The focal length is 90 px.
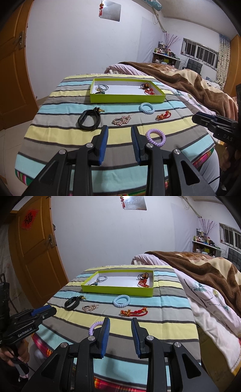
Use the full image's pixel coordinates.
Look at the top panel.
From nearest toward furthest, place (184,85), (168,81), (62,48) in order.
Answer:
(184,85)
(168,81)
(62,48)

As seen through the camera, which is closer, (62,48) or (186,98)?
(186,98)

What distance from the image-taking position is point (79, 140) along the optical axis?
0.588 ft

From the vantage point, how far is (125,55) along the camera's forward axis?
166.2 cm

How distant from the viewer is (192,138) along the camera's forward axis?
197 millimetres

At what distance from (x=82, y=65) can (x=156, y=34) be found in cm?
211.0

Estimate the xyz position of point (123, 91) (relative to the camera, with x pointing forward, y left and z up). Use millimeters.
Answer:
(385, -16, 52)

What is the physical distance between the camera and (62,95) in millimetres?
316

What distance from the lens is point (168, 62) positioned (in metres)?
2.109

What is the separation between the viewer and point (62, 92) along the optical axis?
0.332m

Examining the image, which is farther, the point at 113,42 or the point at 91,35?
the point at 113,42

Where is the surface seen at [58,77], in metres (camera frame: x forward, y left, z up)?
(1.077, 0.868, 0.378)

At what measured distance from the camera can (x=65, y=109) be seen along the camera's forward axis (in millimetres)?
255

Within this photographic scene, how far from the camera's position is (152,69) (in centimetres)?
84.6

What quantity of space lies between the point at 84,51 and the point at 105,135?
1.401 metres

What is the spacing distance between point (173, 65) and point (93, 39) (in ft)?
6.562

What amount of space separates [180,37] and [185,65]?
0.853 m
